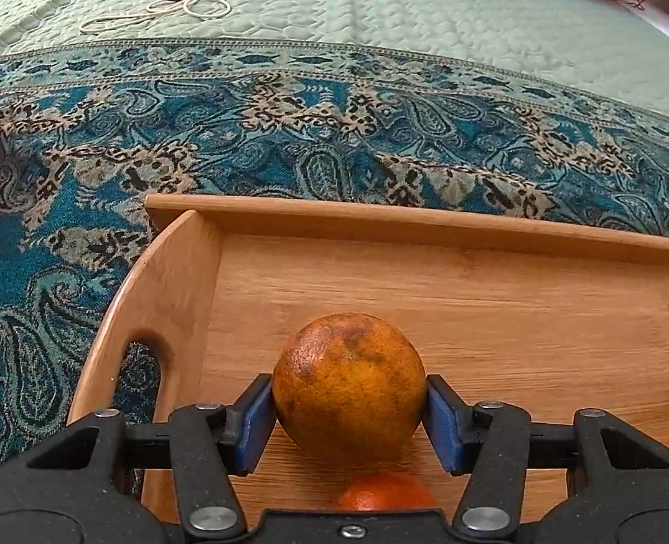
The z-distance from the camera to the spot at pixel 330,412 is 12.7 centimeters.
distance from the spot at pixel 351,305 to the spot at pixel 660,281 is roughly 20.5 centimeters
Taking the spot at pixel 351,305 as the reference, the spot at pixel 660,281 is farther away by 3.3 centimeters.
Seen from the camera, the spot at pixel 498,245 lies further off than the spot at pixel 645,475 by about 18.2 centimeters.
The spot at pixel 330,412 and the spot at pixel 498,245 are 15.6 centimeters apart.
